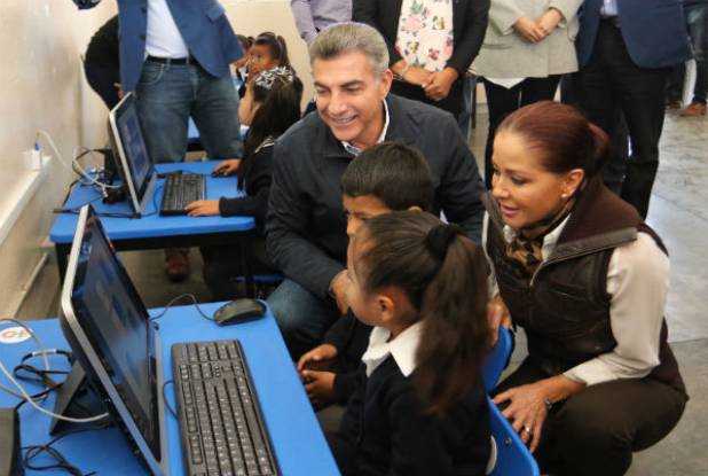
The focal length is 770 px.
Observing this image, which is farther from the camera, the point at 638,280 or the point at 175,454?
the point at 638,280

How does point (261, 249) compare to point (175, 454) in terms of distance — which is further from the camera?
point (261, 249)

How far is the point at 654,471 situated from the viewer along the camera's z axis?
2.28 metres

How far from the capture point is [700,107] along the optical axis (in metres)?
6.84

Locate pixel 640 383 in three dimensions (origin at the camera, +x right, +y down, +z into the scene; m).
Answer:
(0.67, 0.34, 1.80)

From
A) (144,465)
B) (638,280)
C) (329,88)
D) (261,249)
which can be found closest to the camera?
(144,465)

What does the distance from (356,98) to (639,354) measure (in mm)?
1005

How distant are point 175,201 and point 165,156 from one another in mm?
763

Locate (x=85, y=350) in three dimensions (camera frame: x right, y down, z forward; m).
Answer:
(-0.38, 0.16, 1.07)

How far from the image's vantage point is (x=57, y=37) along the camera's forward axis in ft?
12.8

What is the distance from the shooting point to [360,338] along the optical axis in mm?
1934

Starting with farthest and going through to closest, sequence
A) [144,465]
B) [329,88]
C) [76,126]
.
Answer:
1. [76,126]
2. [329,88]
3. [144,465]

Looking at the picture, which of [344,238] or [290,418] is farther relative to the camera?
[344,238]

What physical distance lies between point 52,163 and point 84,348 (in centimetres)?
252

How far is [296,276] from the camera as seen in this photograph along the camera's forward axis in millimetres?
2225

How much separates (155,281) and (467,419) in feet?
8.52

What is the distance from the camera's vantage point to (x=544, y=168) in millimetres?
1760

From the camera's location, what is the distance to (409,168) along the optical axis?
1863 mm

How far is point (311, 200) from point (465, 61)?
1.39 m

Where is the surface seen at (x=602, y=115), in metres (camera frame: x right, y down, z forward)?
(1.17, -0.58, 3.63)

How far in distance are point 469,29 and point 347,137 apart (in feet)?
4.73

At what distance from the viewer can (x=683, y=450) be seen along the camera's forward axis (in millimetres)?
2368

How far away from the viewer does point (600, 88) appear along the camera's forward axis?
11.8 feet
